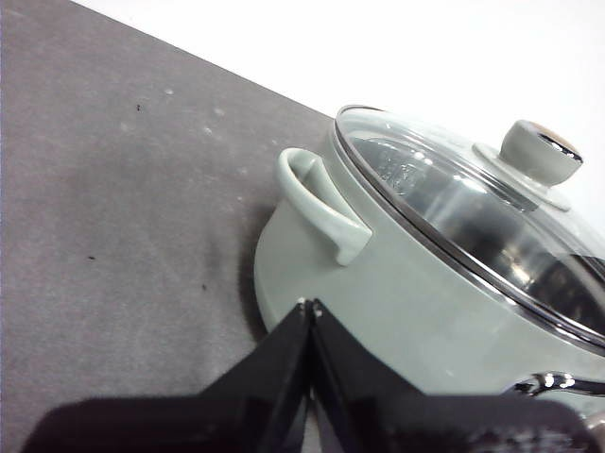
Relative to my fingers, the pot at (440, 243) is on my right.
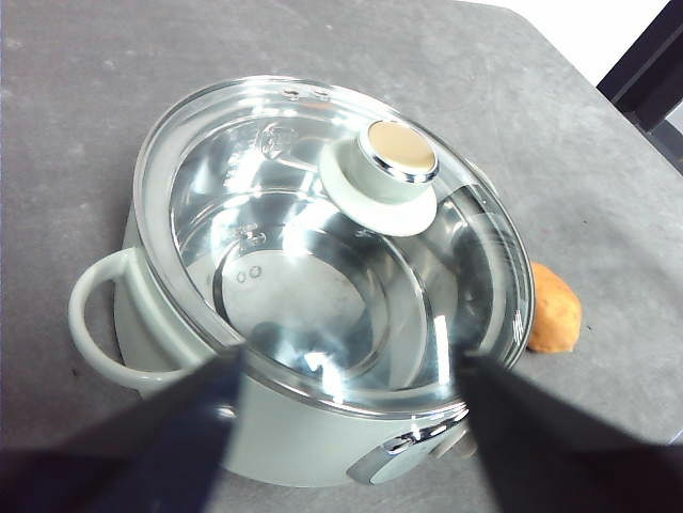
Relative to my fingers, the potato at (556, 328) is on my right.
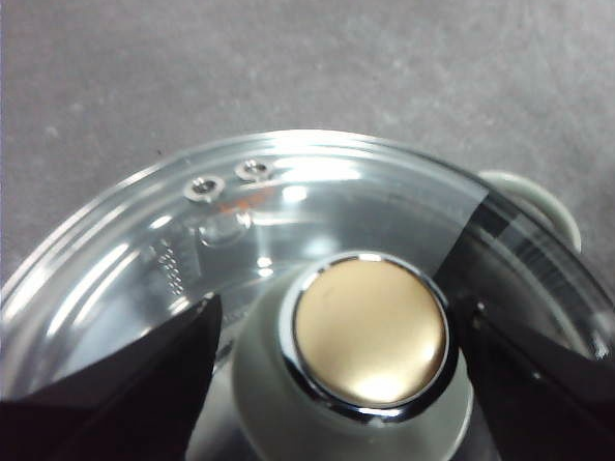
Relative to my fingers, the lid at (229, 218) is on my left.
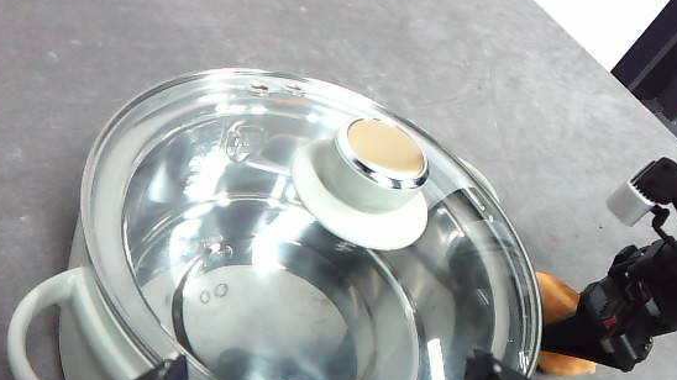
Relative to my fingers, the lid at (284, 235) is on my left.
